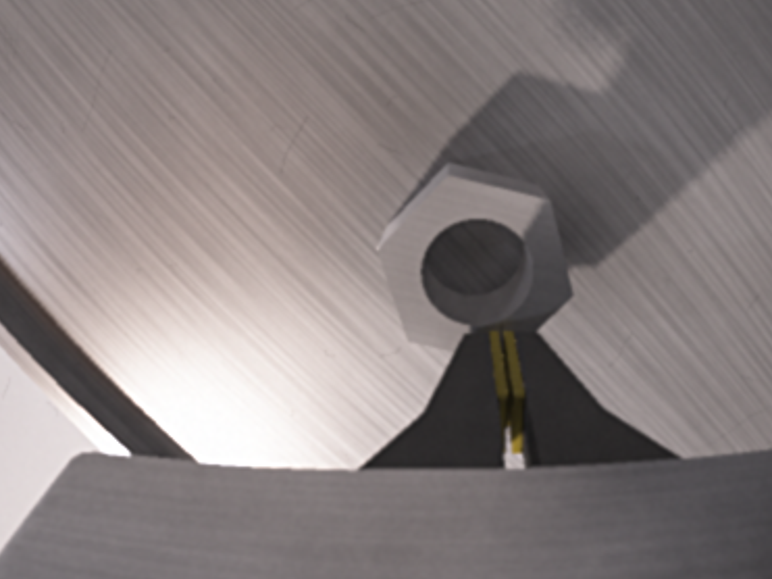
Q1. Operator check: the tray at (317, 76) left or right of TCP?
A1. left

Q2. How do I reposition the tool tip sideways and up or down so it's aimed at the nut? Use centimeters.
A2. left 0.2 centimeters; up 0.8 centimeters

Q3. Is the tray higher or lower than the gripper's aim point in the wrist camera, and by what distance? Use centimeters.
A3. up 6.1 centimeters

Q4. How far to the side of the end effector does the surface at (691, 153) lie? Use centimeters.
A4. right 4.9 centimeters

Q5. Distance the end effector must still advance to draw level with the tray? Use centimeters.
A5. around 2.4 centimeters

